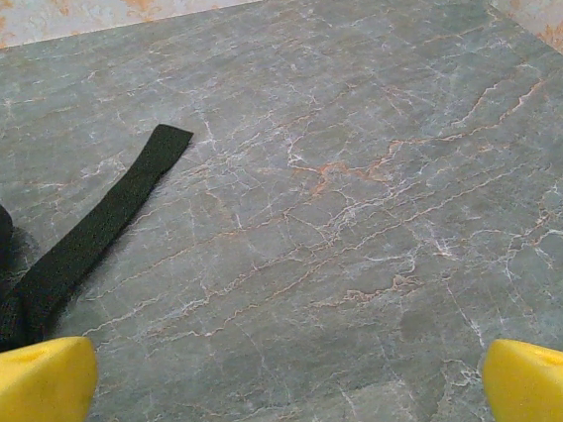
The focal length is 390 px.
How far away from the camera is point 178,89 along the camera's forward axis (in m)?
0.303

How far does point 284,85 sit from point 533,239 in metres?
0.195

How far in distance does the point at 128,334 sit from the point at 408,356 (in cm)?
12.3

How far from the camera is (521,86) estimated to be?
0.267 m

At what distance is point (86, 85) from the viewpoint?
32.0 centimetres

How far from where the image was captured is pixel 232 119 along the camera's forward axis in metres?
0.272

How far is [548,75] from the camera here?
0.272m

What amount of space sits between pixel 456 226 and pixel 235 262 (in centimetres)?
11.4

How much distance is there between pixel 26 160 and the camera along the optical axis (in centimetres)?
26.4

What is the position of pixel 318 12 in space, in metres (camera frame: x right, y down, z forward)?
(0.036, -0.191, 0.370)

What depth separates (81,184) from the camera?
243mm

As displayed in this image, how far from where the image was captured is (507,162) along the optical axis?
222 millimetres

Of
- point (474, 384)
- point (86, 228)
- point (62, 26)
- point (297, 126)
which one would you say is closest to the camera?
point (474, 384)

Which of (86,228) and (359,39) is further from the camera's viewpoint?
(359,39)

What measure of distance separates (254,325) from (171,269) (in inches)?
2.10

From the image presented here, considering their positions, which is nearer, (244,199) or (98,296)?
(98,296)

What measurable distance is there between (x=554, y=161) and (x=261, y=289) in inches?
7.21

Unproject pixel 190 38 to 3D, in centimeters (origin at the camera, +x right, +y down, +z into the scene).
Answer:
(-8.4, -16.0, 35.8)

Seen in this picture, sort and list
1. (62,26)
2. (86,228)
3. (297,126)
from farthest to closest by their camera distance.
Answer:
(62,26), (297,126), (86,228)

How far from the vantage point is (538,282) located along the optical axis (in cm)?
17.2

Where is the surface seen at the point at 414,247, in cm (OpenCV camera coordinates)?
(6.6, 1.8, 19.1)

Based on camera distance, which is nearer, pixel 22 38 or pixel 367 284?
pixel 367 284

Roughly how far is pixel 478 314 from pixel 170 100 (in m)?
0.249
